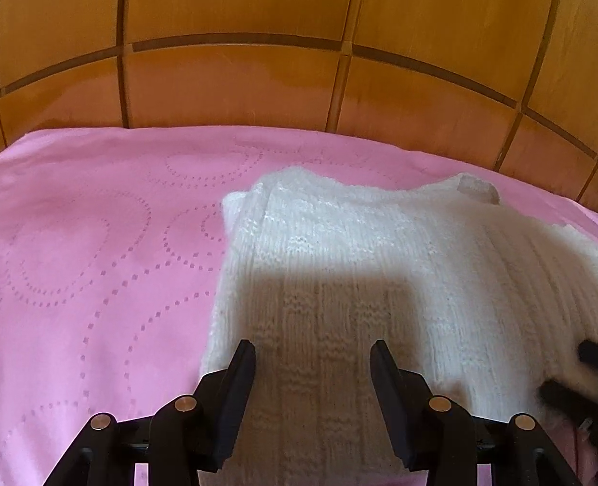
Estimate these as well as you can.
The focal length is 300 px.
Query: Estimate how far from the lens the wooden panelled wall located at (x=242, y=40) is. Reply in plain English.
Result: Roughly 401 mm from the viewpoint.
Query: Give me the range from the camera to the pink cloth located at (x=72, y=252). Reply in plain English.
Result: Close to 214 mm.
Query: Estimate the real-world distance between the wooden panelled wall located at (x=242, y=40) and the pink cloth located at (x=72, y=252). Reply in plain English.
Result: Close to 406 mm.
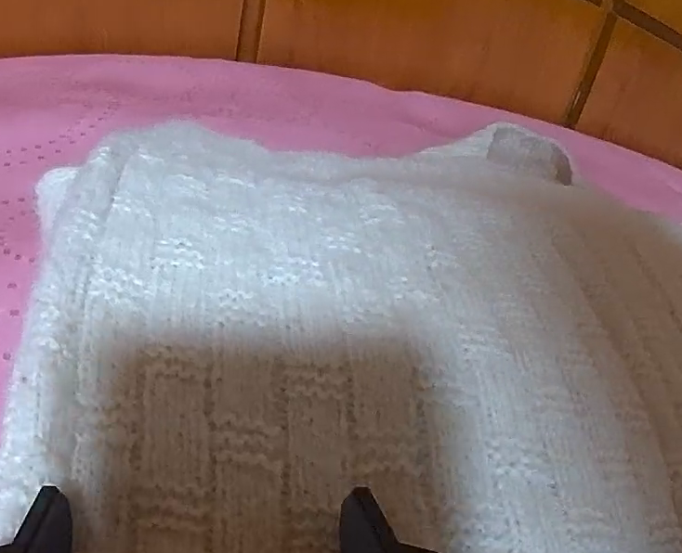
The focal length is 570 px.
Query: Estimate how far from the lens the white knitted garment located at (x=347, y=371) is. Reply in plain English.
Result: Roughly 154 mm from the viewpoint.
Query: Give me the range from the camera to point (x=19, y=225). Reply in plain English.
Result: Close to 238 mm.
Query: Estimate the real-world distance between point (x=149, y=407) and the white knitted garment located at (x=347, y=371). Reply in plain English.
Result: Close to 54 mm.
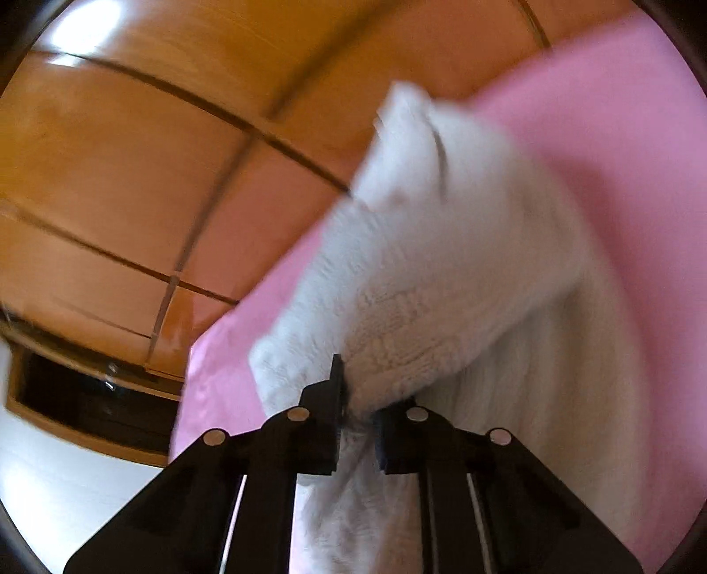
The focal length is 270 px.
Query: Estimate how far from the lens point (x=275, y=247) is. Reply in plain English.
Result: Roughly 502 mm from the viewpoint.
Query: Give me the range from the camera to point (x=553, y=111). Reply in plain English.
Result: Close to 146 mm.
Query: Estimate the real-world distance between point (x=332, y=439) and point (x=163, y=159). Reply in plain English.
Result: Close to 458 mm.
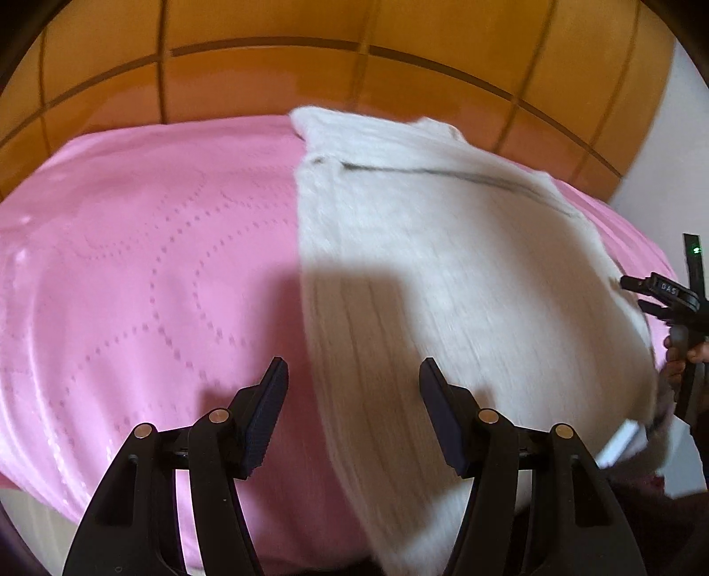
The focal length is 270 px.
Query: Estimate how far from the lens the pink bed cover located at (x=146, y=275) is. Reply in plain English.
Result: Roughly 151 mm from the viewpoint.
Query: Give me the range from the camera to the wooden panelled headboard located at (x=310, y=80). Reply in plain English.
Result: Close to 402 mm.
Query: Estimate the real-world distance between the pink bed cover located at (x=146, y=275) and the white knitted sweater located at (x=443, y=275). Reply in plain English.
Result: Close to 221 mm.
